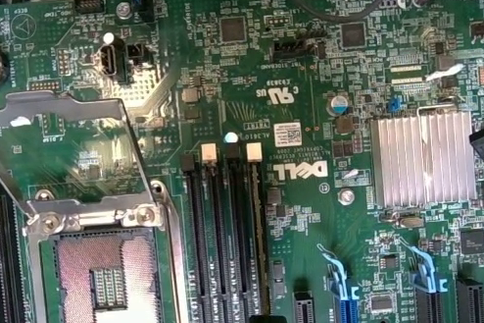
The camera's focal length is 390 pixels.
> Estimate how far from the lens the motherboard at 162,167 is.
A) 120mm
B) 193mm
B
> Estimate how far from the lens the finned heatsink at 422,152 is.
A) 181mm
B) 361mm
A
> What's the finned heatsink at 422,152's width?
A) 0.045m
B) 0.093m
A
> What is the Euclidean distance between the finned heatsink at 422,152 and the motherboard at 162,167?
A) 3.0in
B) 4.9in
B
